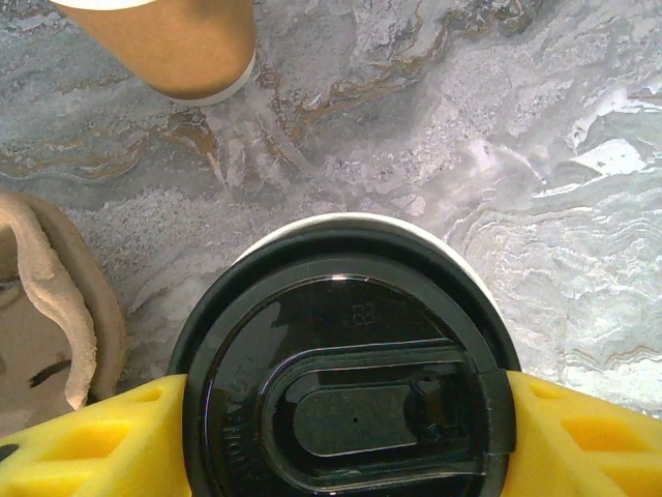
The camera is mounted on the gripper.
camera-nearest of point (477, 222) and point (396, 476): Point (396, 476).
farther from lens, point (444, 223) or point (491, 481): Point (444, 223).
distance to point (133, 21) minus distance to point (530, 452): 0.061 m.
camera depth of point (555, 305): 0.202 m.
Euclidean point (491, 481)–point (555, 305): 0.148 m.
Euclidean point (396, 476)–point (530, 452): 0.026 m.
